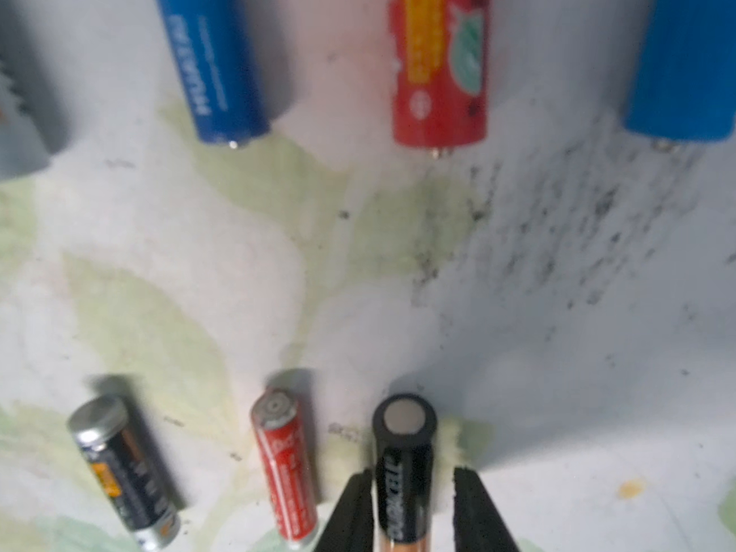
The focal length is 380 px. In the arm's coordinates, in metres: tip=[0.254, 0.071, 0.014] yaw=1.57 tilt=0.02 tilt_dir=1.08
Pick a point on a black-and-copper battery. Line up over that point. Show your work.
Black-and-copper battery: at (401, 436)
Spot straight below the gripper: (404, 485)
Offset right in the image ~ 0.000 m
Offset up in the image ~ 0.025 m
Image right, in the arm's axes = (cos(yaw), sin(yaw)) = (cos(1.57), sin(1.57)) = (0.001, 1.000)
Image up, in the arm's axes = (-sin(yaw), cos(yaw)) = (-1.000, 0.001)
Move = offset right * image right + offset up * image up = 0.000 * (0.001, 1.000) + 0.025 * (-1.000, 0.001) = (-0.025, 0.000) m
New position = tip + move = (0.254, 0.071) + (-0.025, 0.000) = (0.229, 0.071) m
Length of the move = sqrt((-0.025)**2 + 0.000**2) = 0.025 m
Lined up before the move (within 0.02 m)? 0.025 >= 0.02, so no
